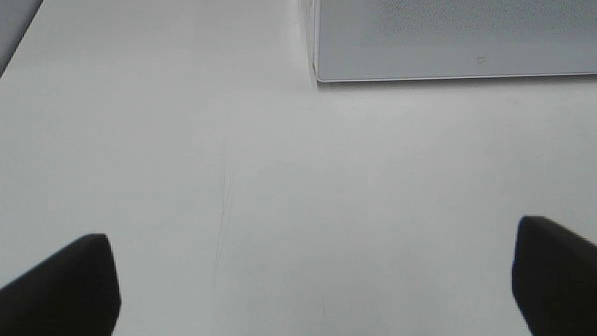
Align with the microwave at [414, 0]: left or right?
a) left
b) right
b
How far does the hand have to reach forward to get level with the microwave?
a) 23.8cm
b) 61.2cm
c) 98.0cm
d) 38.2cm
d
